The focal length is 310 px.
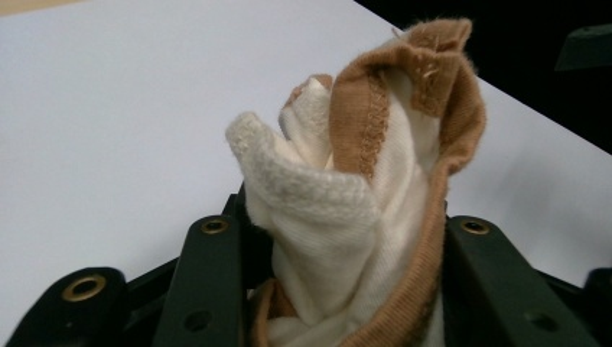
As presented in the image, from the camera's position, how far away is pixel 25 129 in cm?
21.0

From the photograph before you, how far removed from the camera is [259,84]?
28.7cm

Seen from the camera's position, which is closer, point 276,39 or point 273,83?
point 273,83

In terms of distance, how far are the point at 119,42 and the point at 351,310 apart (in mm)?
315

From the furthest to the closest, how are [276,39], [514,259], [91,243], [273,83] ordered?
[276,39], [273,83], [91,243], [514,259]

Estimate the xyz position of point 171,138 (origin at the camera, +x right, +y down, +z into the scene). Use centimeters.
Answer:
(-10.0, -2.6, 23.0)

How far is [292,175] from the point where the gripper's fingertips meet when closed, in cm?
4.9

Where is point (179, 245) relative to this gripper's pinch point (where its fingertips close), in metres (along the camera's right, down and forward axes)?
(-0.085, 0.035, 0.072)

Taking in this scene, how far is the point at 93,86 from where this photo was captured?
245mm

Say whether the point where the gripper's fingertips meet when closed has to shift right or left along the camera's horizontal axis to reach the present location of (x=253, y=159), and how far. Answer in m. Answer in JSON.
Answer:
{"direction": "left", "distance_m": 0.022}

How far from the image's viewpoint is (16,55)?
24.9 centimetres

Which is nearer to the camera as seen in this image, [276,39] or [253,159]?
[253,159]

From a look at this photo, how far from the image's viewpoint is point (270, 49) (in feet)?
1.06

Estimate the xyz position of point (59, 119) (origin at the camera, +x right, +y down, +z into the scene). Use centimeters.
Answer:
(-17.5, -3.9, 22.1)

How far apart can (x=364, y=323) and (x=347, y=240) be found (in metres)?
0.02

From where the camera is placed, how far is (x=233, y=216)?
0.08 metres

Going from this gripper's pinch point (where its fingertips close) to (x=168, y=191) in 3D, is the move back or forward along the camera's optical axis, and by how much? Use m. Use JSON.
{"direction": "forward", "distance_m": 0.091}

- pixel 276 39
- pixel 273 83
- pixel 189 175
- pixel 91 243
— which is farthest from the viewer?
pixel 276 39

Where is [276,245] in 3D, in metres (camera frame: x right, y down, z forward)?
(-0.007, 0.017, 0.077)

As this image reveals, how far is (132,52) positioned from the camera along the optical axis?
278 millimetres

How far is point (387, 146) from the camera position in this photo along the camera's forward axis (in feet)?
0.24

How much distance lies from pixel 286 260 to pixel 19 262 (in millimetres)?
171

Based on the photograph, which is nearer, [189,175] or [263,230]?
[263,230]

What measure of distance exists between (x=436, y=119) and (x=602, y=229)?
301 millimetres

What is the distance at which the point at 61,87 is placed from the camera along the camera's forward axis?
0.24m

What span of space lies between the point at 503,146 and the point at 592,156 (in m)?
0.11

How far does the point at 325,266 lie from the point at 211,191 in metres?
0.16
